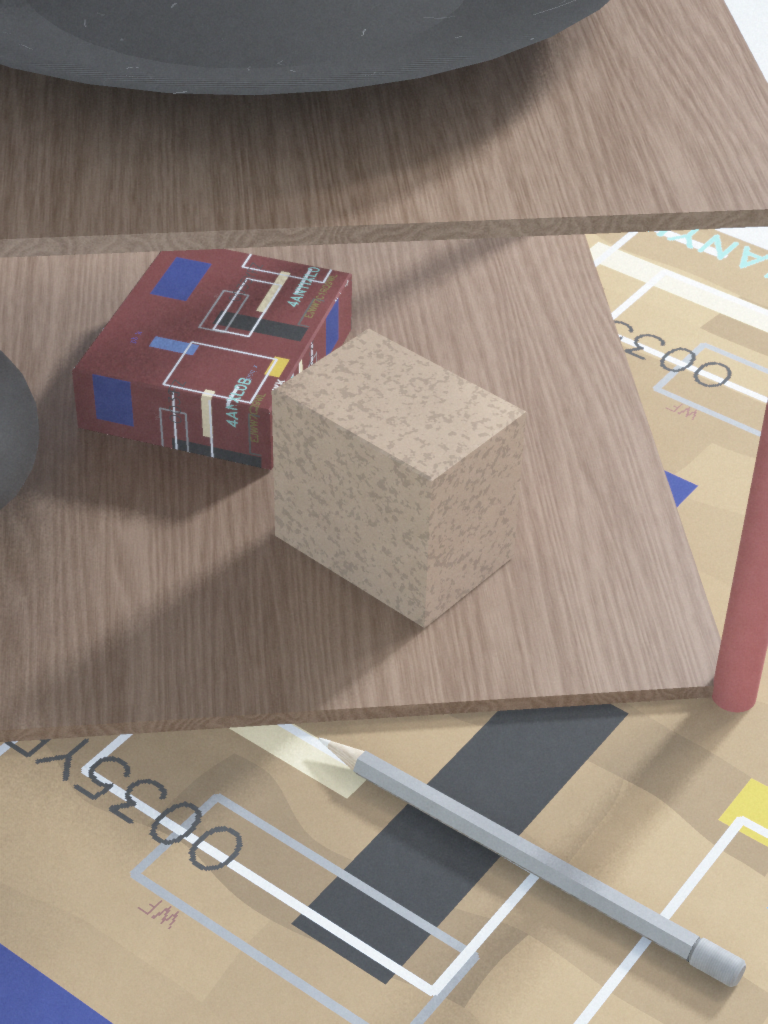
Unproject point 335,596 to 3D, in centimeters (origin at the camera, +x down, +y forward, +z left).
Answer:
(2.7, 60.9, 1.6)

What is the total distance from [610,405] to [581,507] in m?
0.059

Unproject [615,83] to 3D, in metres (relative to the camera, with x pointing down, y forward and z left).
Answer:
(-0.117, 0.517, -0.063)

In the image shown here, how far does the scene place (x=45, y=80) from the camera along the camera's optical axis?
0.512 m

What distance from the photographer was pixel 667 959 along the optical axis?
512 mm

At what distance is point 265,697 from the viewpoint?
1.888 ft

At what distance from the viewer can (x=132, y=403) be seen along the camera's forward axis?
65.6 cm

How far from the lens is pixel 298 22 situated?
1.746 ft

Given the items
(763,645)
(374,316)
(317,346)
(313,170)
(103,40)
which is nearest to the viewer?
(313,170)

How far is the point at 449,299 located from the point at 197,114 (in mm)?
250

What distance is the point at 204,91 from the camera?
46.1cm

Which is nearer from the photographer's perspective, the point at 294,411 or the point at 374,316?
the point at 294,411

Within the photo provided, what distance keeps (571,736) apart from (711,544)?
10.3cm

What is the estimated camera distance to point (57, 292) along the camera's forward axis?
73.6 cm

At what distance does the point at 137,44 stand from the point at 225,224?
0.292ft

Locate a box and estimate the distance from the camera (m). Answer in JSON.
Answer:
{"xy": [396, 474], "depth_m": 0.568}

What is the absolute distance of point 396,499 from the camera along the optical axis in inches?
22.62

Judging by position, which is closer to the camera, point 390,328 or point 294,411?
point 294,411
